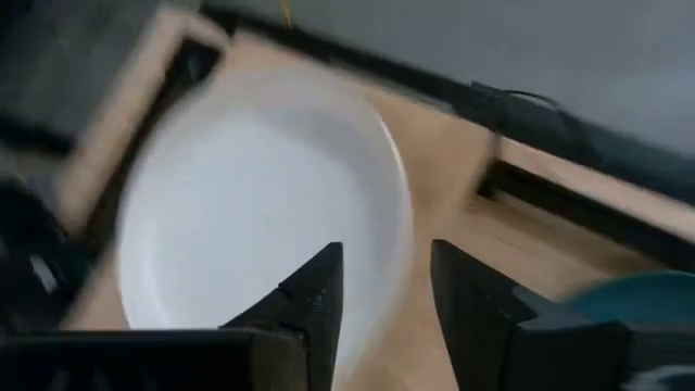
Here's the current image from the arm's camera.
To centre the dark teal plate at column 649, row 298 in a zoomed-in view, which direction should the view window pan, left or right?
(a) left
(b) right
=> b
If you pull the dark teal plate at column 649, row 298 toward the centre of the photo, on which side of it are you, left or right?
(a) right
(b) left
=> b
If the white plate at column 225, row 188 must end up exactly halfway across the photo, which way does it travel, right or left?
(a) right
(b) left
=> a
